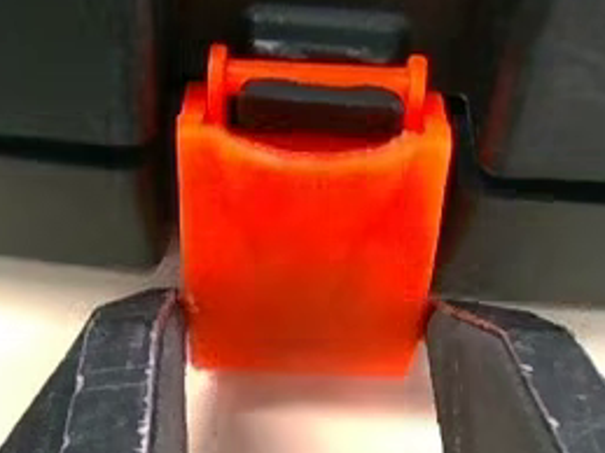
Edge to edge, how wide is the orange latch at (309,162), in centimeters? Reply in plain English.
In reality, the orange latch at (309,162) is 2.6 cm wide.
